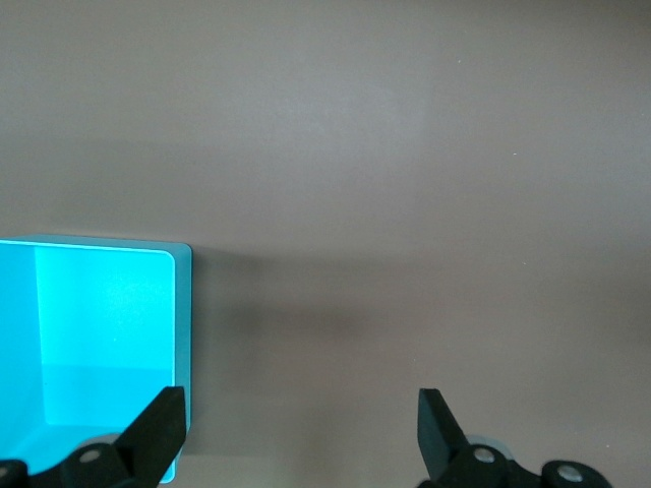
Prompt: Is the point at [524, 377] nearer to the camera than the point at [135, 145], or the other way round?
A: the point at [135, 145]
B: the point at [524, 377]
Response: A

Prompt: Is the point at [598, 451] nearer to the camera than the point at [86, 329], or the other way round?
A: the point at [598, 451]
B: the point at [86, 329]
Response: B

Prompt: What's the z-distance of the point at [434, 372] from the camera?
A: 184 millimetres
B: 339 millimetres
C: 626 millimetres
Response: C

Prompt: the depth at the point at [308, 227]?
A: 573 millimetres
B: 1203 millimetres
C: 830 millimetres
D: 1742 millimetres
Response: A

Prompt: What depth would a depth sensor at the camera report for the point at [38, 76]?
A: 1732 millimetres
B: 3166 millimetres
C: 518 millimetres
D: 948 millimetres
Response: C

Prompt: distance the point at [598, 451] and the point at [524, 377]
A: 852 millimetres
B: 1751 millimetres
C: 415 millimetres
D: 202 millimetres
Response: D

